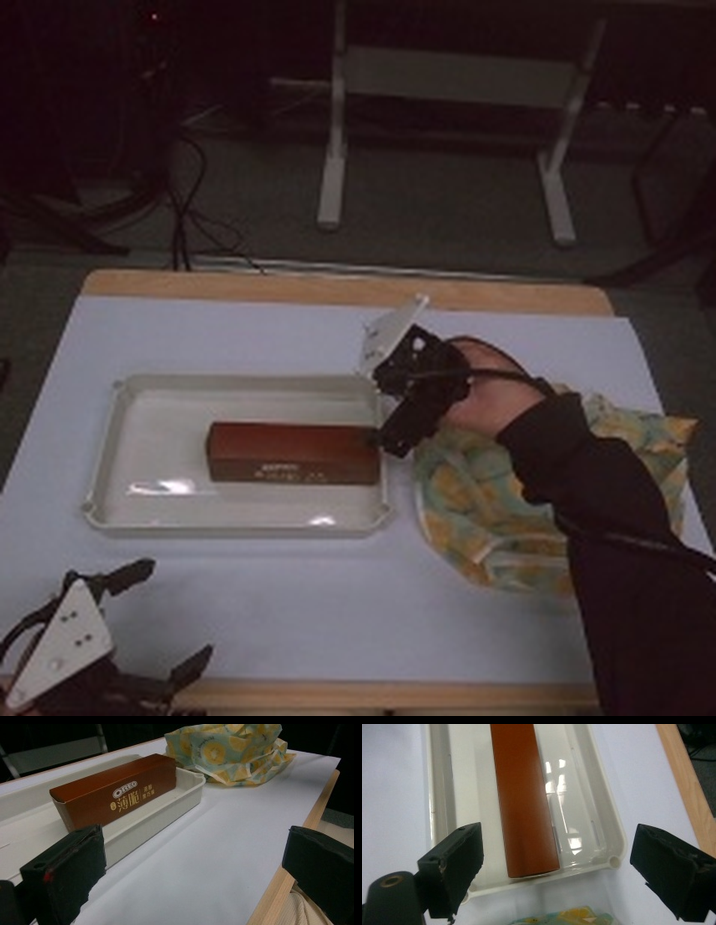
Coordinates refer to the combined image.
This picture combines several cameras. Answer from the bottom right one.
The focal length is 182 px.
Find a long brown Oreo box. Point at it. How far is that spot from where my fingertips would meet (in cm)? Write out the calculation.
Where the fingertips would meet: pixel (552, 834), depth ≈ 11.2 cm
Long brown Oreo box: pixel (524, 799), depth ≈ 17.7 cm
Forward = object depth − fingertip depth = 17.7 − 11.2 = 6.5 cm
Right of the fingertips ≈ -2.3 cm
Down from the fingertips ≈ -3.0 cm
Distance = √(forward² + right² + down²) = √(6.5² + (-2.3)² + (-3.0)²) = 7.5 cm
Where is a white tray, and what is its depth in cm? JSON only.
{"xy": [604, 828], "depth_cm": 23.9}
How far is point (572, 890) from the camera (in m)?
0.222
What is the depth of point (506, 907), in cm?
20.3
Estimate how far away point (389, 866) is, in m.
0.192
